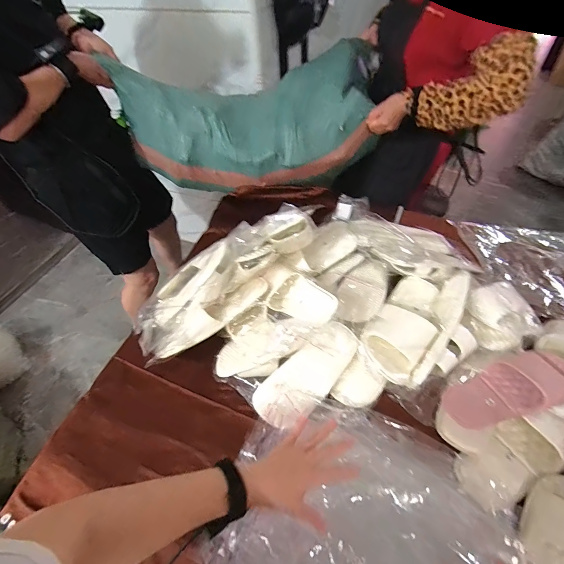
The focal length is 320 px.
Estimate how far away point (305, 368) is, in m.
0.58
